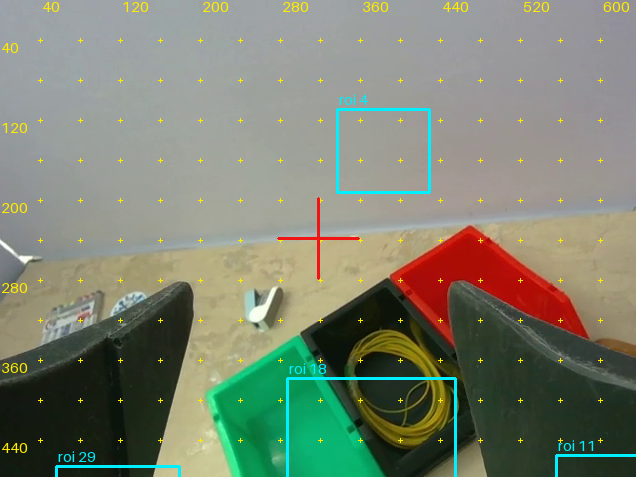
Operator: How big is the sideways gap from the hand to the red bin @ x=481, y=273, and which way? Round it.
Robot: It's 20 cm to the right.
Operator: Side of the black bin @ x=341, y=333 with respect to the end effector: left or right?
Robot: Right, that's it.
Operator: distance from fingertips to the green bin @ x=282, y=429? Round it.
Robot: The gap is 40 cm.
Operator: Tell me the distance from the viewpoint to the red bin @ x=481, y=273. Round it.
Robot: The depth is 54 cm.
